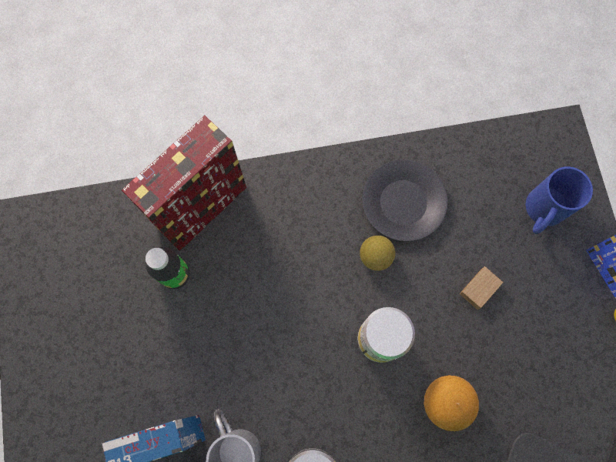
Checking: how far is the surface at (363,201) from my camera right now, in millimeters? Roughly is fine. around 1017 mm
Checking: how far is the surface at (230,89) from my camera right now, in millimeters? Roughly is fine. around 1885 mm
Checking: how far is the surface at (349,21) from my camera right now, in millimeters? Roughly is fine. around 1944 mm
Checking: how far is the can at (386,335) from my camera right now, in millimeters? Roughly is fine. around 871 mm
Checking: how far is the ball at (377,252) from my camera right now, in millimeters? Roughly is fine. around 957 mm
Checking: how far is the plate at (405,200) from my camera right now, in millimeters? Roughly is fine. around 1033 mm
How far from the camera would you say the mug at (564,192) is, in millimeters? Roughly is fine. around 1023 mm
Distance from camera: which is greater, the surface at (495,114) or the surface at (446,423)? the surface at (495,114)
